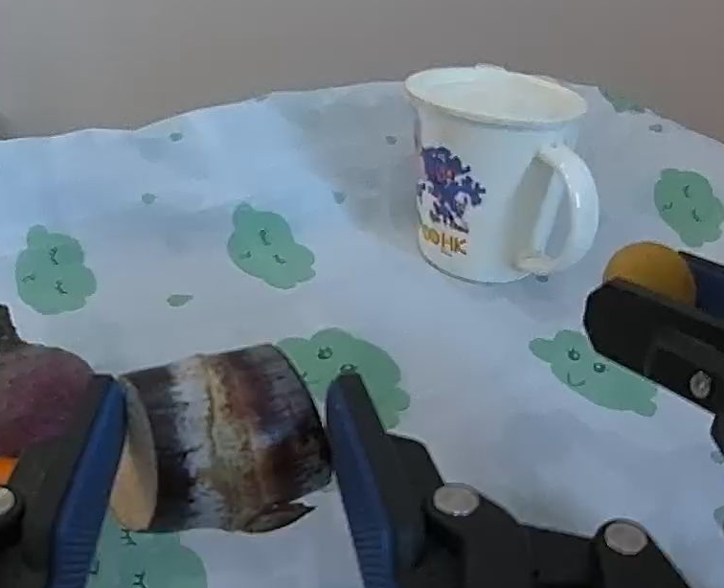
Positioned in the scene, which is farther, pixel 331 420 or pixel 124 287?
pixel 124 287

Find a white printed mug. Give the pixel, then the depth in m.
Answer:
(495,184), 0.277 m

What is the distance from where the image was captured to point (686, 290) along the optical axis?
0.136 metres

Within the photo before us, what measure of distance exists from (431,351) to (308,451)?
154mm

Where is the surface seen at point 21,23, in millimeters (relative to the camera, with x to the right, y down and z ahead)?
(-850, -699, 1199)

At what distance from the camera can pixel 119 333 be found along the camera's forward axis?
0.848 feet

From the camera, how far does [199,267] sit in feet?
1.017

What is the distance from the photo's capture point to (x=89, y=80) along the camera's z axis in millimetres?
1269

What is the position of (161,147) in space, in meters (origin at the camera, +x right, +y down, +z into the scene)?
(-0.120, -0.089, 0.330)

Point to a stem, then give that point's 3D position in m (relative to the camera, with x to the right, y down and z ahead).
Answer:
[1, 327], at (-0.124, 0.014, 0.176)

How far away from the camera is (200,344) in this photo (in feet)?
0.844

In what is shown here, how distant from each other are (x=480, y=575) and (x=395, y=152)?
33.3 cm

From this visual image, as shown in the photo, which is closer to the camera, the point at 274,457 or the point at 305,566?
the point at 274,457

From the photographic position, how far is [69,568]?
0.226 ft

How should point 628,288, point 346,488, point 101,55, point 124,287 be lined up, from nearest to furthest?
1. point 346,488
2. point 628,288
3. point 124,287
4. point 101,55

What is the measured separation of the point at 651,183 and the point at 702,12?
98.3 cm

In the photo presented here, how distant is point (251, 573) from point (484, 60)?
1156 millimetres

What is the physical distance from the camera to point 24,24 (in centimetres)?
120.0

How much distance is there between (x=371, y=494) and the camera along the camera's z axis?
0.088 meters
